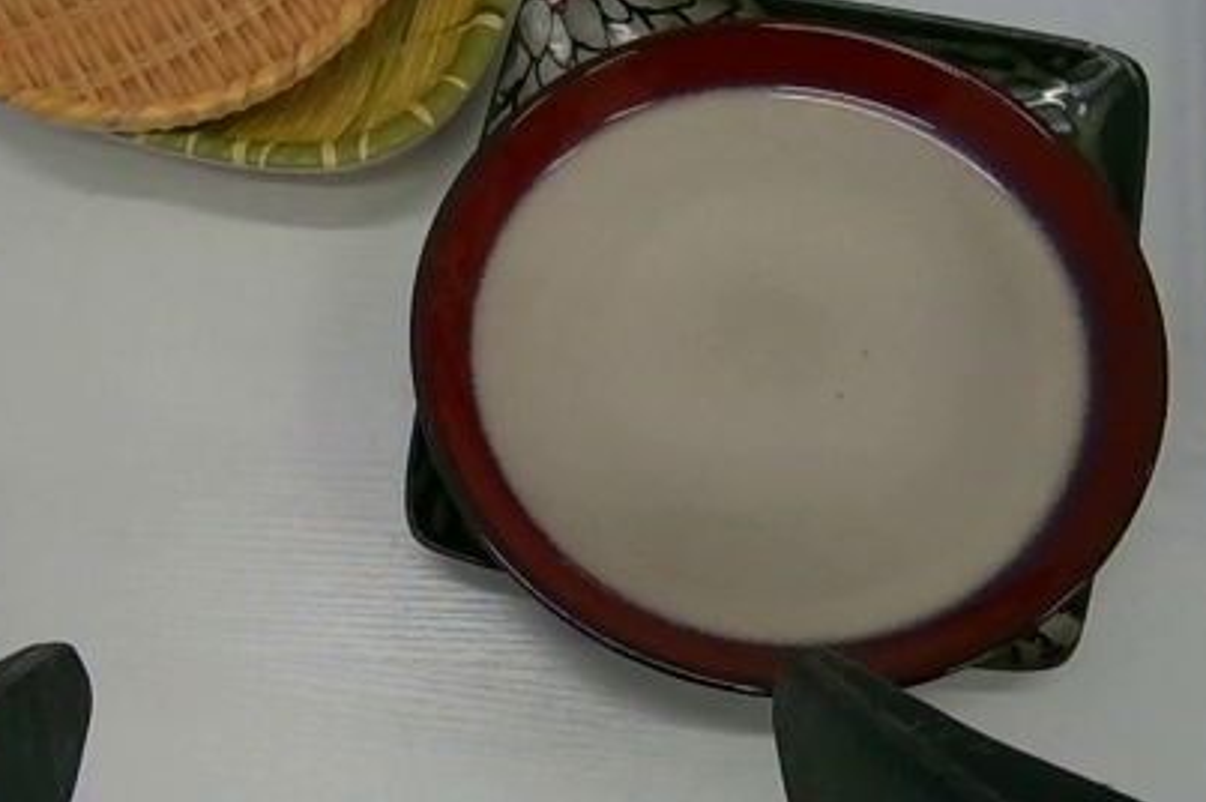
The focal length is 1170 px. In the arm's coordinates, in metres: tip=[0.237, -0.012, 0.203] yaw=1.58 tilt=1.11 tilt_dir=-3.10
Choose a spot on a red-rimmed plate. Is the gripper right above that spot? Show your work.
Red-rimmed plate: pixel (881, 151)
Spot straight below the gripper: (495, 746)
Gap right in the image ≈ 0.115 m
Gap up in the image ≈ 0.170 m
Image right, in the arm's axes = (cos(yaw), sin(yaw)) = (cos(1.58), sin(1.58)) = (-0.009, 1.000)
Image up, in the arm's axes = (-sin(yaw), cos(yaw)) = (-1.000, -0.009)
Move = gap right × image right + gap up × image up = 0.115 × (-0.009, 1.000) + 0.170 × (-1.000, -0.009) = (-0.171, 0.113) m
Goal = tip + move = (0.237, -0.012) + (-0.171, 0.113) = (0.066, 0.101) m
Length of the move = √((-0.171)² + 0.113²) = 0.205 m
Lined up (within 0.02 m)? 0.205 ≥ 0.02, so no
